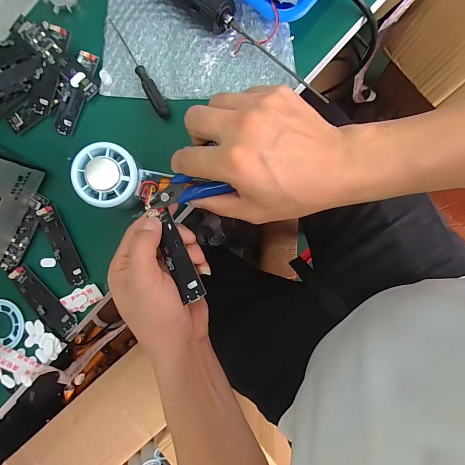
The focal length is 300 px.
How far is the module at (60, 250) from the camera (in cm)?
33.3
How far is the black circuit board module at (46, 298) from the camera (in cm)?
33.3
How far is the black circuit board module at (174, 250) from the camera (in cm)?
26.8
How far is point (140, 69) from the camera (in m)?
0.319
